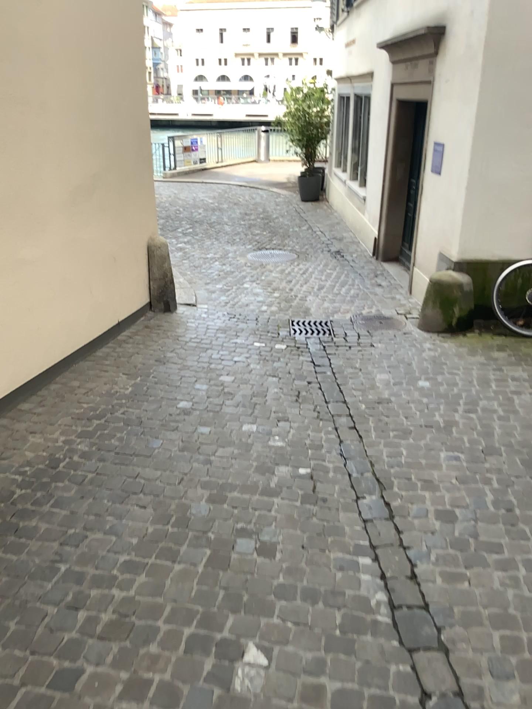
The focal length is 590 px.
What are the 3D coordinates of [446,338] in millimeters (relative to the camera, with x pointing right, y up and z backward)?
(1532, 75, -4977)

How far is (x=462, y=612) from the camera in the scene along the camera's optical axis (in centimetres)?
207

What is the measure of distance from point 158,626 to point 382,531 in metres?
1.03

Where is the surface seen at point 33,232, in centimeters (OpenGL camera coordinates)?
(-140, 69, -356)

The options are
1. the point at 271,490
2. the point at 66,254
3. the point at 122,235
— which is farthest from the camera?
the point at 122,235

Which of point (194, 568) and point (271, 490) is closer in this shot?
point (194, 568)

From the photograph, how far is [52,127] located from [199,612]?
3019mm

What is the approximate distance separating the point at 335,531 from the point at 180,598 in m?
0.74

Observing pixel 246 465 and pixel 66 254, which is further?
pixel 66 254

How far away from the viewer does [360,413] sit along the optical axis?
3.64m

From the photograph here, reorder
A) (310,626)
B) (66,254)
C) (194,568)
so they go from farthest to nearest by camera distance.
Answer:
(66,254) > (194,568) > (310,626)

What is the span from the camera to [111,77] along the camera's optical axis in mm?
4387

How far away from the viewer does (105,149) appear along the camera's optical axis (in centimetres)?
438

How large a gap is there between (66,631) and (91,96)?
3522 millimetres

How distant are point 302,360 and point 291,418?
1.01m

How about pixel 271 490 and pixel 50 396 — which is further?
pixel 50 396

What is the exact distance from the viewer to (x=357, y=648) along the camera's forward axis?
1895mm

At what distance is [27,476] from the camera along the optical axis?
111 inches

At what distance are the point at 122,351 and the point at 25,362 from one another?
0.89 meters

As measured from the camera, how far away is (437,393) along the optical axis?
12.8ft

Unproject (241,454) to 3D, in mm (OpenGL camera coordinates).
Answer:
(-126, -568, -3111)

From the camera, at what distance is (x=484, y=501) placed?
106 inches

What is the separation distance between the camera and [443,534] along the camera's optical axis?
8.15 ft
